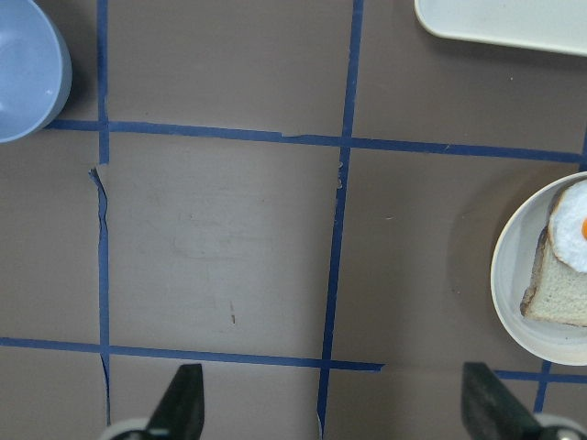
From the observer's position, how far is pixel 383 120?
1.366 feet

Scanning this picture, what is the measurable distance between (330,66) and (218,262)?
0.739 feet

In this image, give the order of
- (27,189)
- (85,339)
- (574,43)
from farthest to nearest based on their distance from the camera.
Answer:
(85,339), (27,189), (574,43)

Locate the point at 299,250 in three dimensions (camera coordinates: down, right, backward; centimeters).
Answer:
(3.0, 0.4, -44.0)

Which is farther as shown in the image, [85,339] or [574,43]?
[85,339]

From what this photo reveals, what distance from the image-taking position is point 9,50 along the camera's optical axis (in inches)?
15.65

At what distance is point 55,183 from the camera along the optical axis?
428 mm

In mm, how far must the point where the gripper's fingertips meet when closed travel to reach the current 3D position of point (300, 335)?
304

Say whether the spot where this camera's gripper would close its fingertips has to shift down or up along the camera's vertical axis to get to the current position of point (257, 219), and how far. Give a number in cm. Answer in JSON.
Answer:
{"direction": "up", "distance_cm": 6.0}

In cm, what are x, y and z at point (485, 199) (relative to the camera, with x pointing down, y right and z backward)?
(-2.3, 19.2, -43.0)

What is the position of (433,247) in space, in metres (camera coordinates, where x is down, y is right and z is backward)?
(0.027, 0.142, -0.439)

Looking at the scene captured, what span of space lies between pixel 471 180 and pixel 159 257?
328mm

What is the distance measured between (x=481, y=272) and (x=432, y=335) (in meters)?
0.09

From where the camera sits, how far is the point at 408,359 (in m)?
0.46

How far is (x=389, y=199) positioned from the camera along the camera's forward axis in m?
0.43

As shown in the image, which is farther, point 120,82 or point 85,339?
point 85,339

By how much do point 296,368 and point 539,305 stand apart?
0.26 meters

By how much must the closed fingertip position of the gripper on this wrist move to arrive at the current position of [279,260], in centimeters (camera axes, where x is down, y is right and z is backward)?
(-1.7, -3.0, -28.2)

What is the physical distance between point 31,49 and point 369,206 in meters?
0.35

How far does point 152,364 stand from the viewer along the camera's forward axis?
46.3cm

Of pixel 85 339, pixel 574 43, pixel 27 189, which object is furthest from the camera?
pixel 85 339

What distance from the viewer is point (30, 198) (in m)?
0.43

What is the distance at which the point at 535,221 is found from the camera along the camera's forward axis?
424 mm

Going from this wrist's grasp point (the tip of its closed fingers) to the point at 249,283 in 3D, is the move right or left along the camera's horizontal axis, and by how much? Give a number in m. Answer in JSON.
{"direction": "left", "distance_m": 0.062}

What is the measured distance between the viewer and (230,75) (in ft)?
1.34

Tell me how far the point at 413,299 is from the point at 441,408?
0.13 metres

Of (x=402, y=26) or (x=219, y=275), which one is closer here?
(x=402, y=26)
